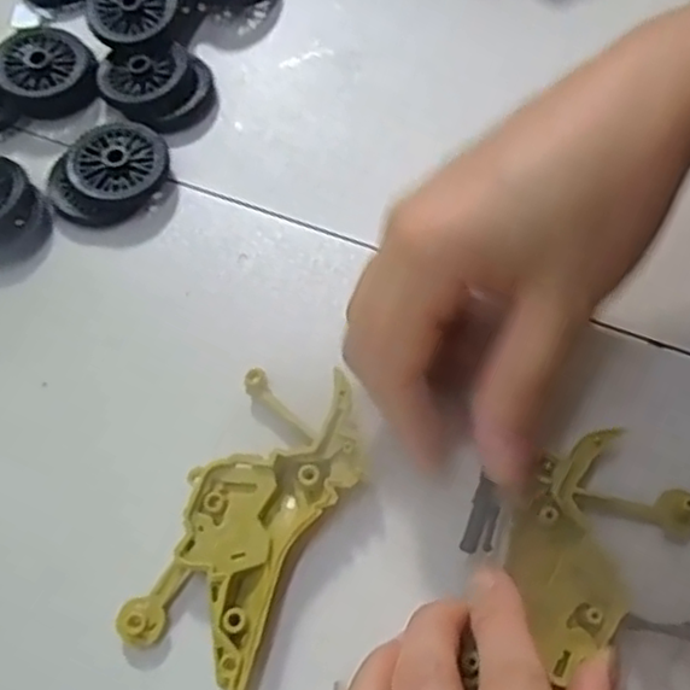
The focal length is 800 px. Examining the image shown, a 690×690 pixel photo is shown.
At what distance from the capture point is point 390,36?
334 mm

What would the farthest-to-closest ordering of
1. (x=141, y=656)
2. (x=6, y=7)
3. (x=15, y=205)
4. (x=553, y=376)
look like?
(x=6, y=7) → (x=15, y=205) → (x=141, y=656) → (x=553, y=376)

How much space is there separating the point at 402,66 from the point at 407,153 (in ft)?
0.146

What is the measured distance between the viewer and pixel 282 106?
326 millimetres

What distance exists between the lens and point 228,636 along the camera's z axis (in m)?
0.228

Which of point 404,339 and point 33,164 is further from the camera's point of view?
point 33,164

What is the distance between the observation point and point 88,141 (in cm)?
31.2

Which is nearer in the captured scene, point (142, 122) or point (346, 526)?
point (346, 526)

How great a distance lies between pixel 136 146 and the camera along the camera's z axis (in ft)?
1.017

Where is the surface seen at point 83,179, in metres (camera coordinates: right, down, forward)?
(-0.097, -0.061, 0.304)

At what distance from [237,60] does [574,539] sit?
0.776ft

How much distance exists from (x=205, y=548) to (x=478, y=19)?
0.781ft

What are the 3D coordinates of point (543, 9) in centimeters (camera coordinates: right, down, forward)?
(8.3, -14.0, 33.5)

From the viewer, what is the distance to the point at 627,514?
23.9cm

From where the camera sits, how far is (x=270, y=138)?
1.047ft

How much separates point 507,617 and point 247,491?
0.088m

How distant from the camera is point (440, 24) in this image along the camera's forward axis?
13.15 inches

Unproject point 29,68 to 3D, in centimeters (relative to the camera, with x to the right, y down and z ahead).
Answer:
(-12.4, -10.9, 32.5)

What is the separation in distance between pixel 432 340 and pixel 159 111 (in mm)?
169

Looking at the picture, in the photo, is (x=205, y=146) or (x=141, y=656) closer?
(x=141, y=656)

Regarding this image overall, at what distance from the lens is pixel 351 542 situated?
0.813 ft

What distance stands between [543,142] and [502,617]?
4.87 inches

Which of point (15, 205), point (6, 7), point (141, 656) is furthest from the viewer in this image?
point (6, 7)
